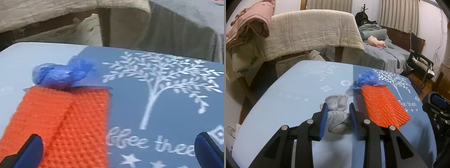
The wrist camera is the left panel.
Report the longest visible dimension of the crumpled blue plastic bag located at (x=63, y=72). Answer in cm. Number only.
9.6
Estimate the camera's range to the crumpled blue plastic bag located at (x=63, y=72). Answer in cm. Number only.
25.4
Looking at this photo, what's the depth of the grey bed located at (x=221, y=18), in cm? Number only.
71.6
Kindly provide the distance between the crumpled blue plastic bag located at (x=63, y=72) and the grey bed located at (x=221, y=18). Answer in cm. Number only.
74.7
